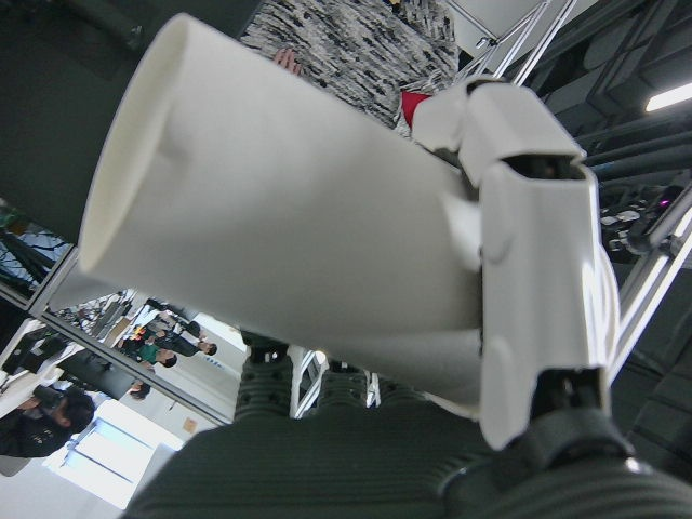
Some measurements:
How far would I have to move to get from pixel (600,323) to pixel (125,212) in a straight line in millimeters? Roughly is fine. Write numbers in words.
Eighty millimetres.
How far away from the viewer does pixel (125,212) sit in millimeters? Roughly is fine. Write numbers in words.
Eighty-nine millimetres.
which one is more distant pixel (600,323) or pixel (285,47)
Pixel (285,47).
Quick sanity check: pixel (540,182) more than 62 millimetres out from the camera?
Yep.
